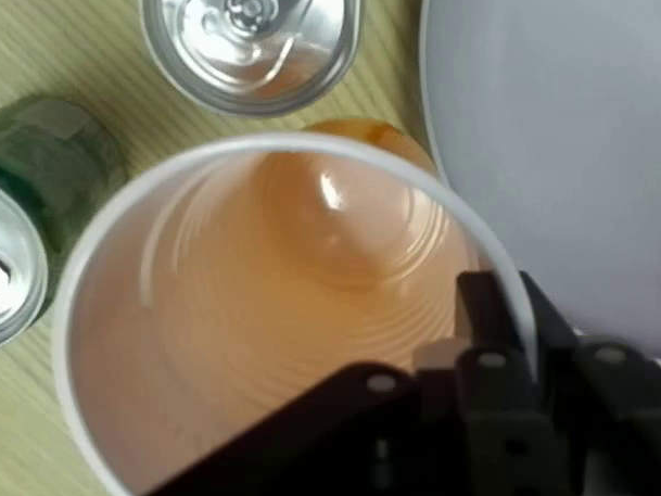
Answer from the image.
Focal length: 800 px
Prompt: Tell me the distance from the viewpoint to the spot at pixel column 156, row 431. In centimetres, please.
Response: 18.2

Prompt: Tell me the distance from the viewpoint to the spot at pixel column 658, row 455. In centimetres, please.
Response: 9.6

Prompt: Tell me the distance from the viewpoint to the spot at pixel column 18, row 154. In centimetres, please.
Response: 23.5

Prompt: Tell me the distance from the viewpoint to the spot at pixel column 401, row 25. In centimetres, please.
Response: 29.7

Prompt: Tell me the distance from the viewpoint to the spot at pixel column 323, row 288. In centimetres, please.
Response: 25.9

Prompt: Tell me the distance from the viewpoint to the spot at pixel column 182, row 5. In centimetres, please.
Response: 20.0

